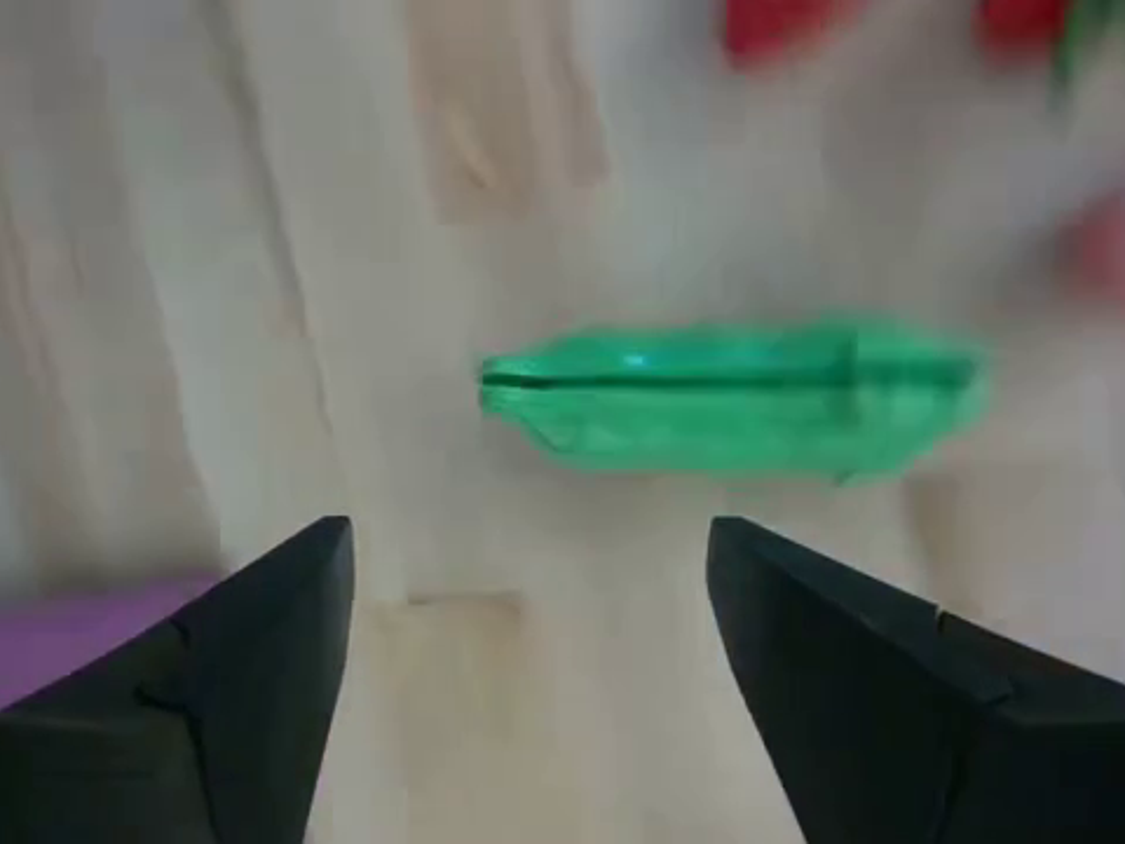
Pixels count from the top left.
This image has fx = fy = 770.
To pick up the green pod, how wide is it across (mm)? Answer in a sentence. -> A gripper closing on the green pod needs an opening of about 30 mm.
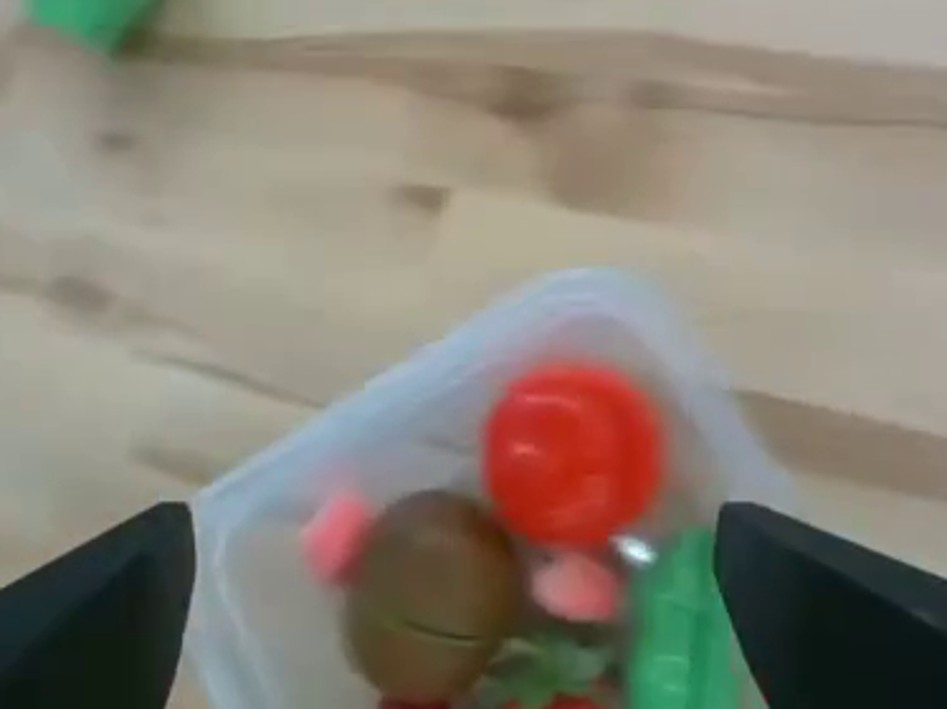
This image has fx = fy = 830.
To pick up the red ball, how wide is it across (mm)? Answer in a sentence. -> A gripper closing on the red ball needs an opening of about 50 mm.
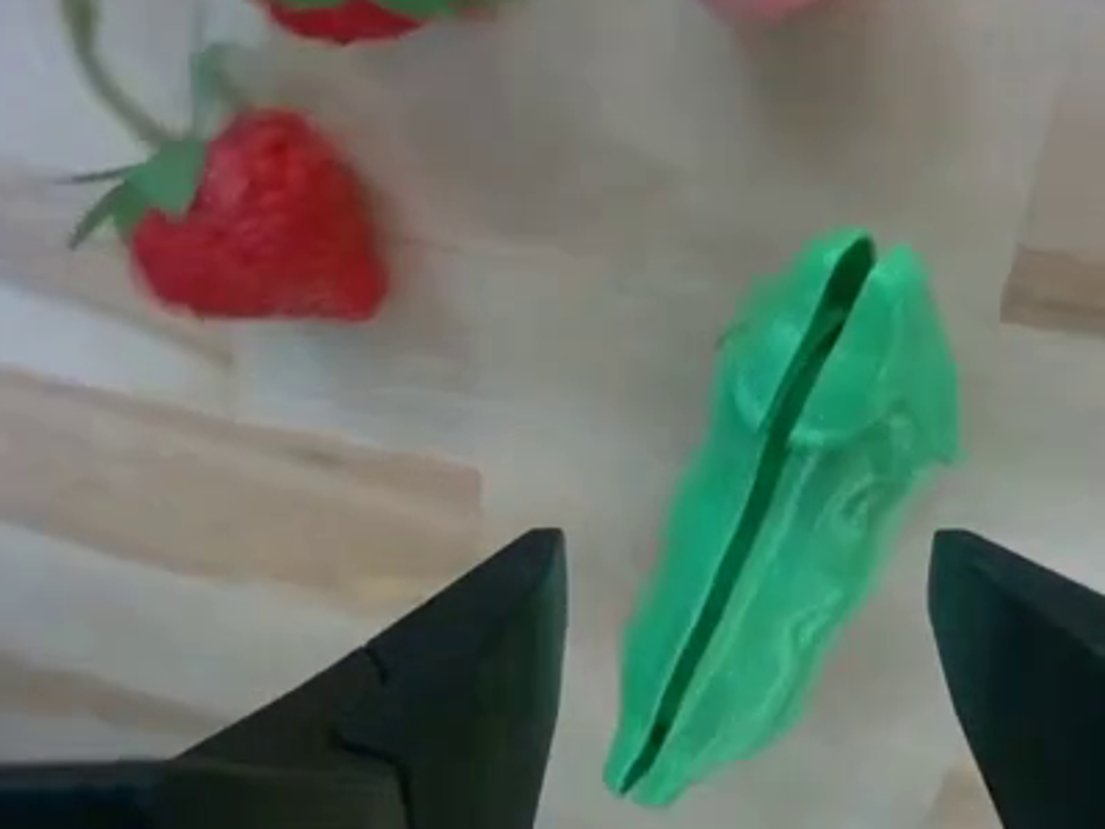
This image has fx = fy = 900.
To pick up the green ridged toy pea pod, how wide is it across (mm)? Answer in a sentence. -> A gripper closing on the green ridged toy pea pod needs an opening of about 29 mm.
